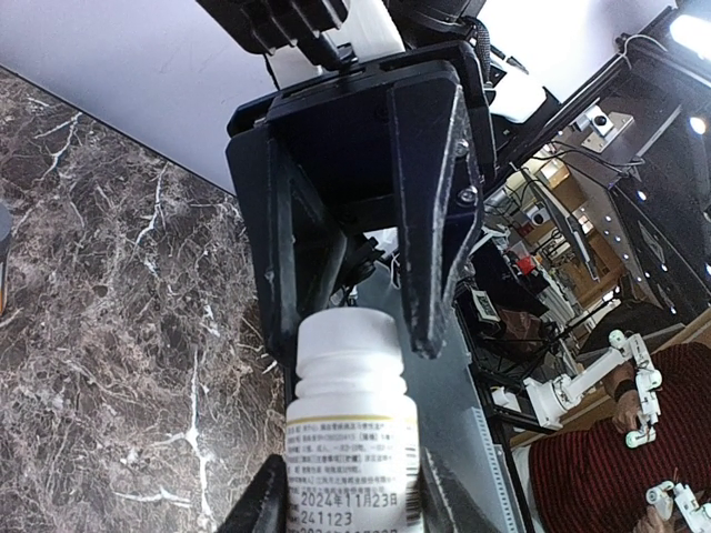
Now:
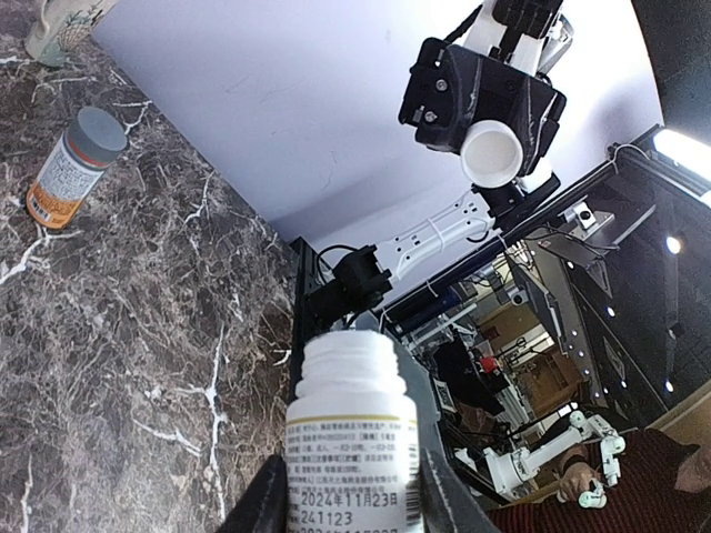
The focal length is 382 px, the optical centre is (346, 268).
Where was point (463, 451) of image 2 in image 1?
[500, 390]
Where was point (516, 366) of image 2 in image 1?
[555, 258]
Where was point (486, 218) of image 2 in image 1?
hidden
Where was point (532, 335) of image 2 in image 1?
hidden
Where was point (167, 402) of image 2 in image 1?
[145, 462]
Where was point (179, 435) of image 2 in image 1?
[164, 493]
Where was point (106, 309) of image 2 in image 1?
[62, 386]
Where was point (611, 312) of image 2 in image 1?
[642, 196]
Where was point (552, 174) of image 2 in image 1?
[547, 93]
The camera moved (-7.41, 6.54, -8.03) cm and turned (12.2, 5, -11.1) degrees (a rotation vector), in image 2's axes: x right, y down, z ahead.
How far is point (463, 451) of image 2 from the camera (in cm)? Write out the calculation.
In image 1: (500, 390)
Lens distortion: too large to triangulate
Depth by eye ≈ 85.6 cm
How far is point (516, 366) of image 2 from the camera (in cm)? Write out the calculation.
In image 1: (555, 258)
Lens distortion: too large to triangulate
Depth by eye ≈ 436.1 cm
